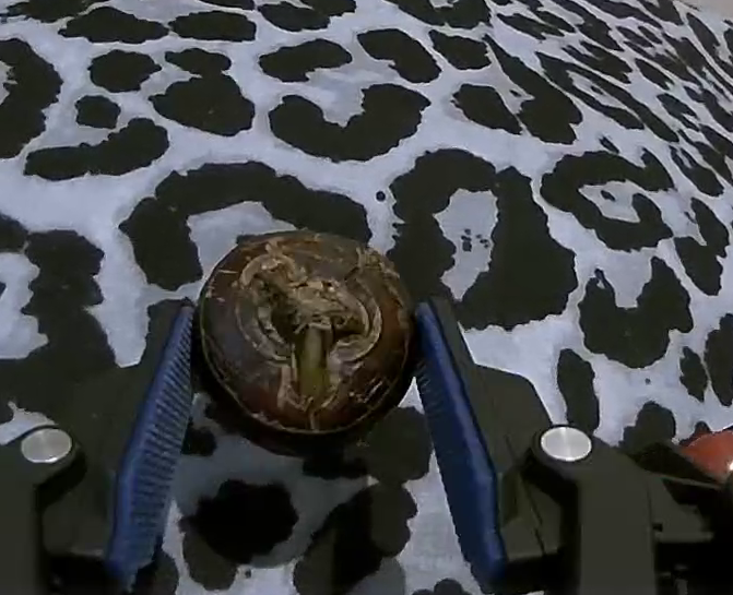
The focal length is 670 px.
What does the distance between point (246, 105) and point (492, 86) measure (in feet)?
0.371

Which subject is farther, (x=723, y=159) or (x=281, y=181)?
(x=723, y=159)

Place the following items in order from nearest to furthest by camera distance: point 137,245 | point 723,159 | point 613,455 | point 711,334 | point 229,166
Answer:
point 613,455, point 137,245, point 229,166, point 711,334, point 723,159

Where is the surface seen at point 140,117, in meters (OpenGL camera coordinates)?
(-0.073, 0.056, -0.202)

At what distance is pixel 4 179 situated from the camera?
0.568 ft

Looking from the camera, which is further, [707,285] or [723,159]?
[723,159]

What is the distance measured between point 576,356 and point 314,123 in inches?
4.56

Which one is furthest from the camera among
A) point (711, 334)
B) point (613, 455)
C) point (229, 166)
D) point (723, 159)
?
point (723, 159)

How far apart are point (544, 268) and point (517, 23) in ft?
0.547

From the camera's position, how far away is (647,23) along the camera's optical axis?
0.375 meters

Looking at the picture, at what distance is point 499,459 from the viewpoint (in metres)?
0.086

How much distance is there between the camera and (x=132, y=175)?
0.622 feet

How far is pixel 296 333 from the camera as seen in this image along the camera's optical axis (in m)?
0.109

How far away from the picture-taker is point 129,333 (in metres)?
0.163

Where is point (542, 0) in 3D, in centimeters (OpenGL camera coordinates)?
(10.4, 16.4, -34.7)

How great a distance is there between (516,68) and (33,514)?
279 millimetres

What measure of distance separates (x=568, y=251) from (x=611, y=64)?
157 millimetres

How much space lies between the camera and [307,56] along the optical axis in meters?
0.245

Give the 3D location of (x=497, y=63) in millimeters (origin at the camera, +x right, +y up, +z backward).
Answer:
(61, 103, -288)

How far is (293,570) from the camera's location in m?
0.144

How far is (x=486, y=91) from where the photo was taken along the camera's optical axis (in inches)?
10.51

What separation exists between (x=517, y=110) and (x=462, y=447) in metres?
0.205
